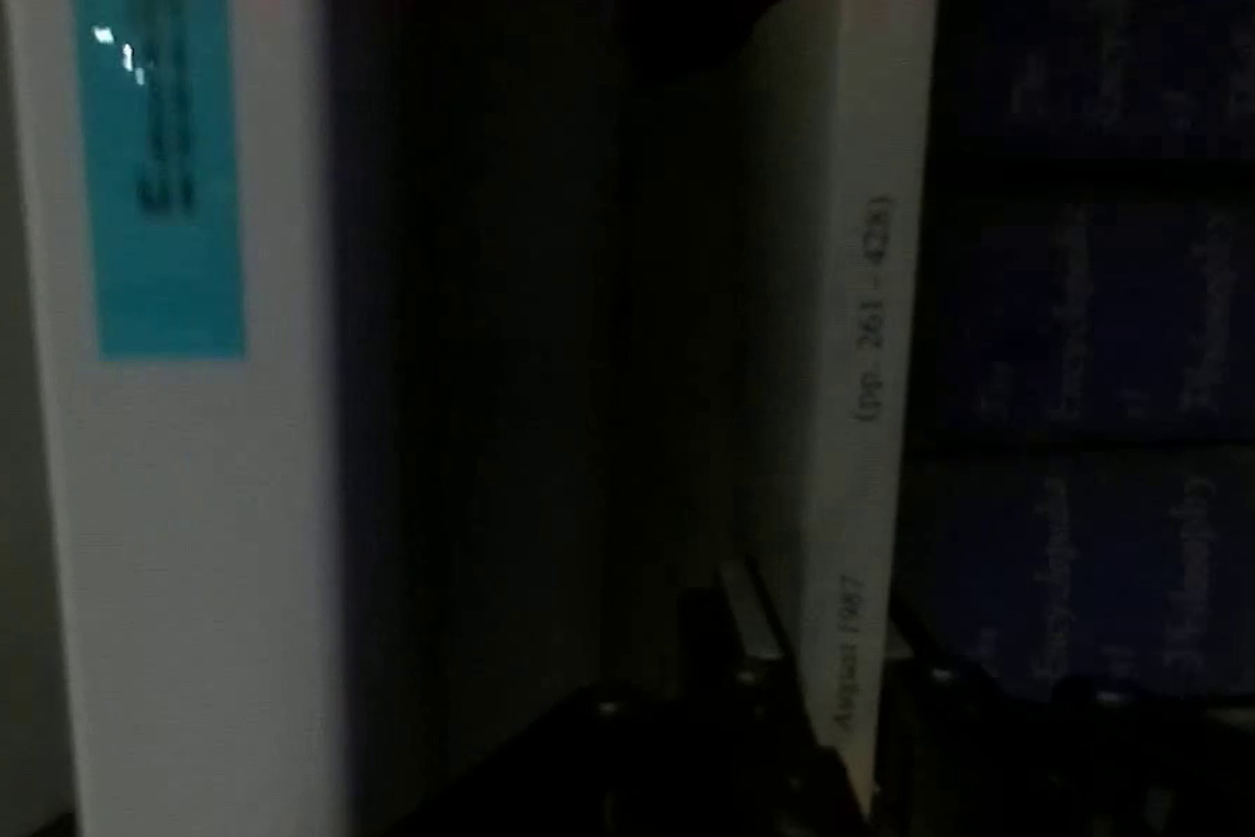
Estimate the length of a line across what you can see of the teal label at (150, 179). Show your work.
Real size ~ 1.2 cm
Edge pixels: (85, 183), (237, 175)
Size in pixels = sqrt((237 - 85)**2 + (183 - 175)**2) = 152 px
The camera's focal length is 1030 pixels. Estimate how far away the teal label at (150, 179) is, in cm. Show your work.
Depth = focal length * real size / size in pixels = 1030 * 1.2 / 152 = 8.1 cm
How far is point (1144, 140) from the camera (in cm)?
18.4
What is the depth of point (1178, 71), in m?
0.183
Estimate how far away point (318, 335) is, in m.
0.086
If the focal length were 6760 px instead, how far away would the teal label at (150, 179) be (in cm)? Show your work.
Depth = focal length * real size / size in pixels = 6760 * 1.2 / 152 = 53.4 cm
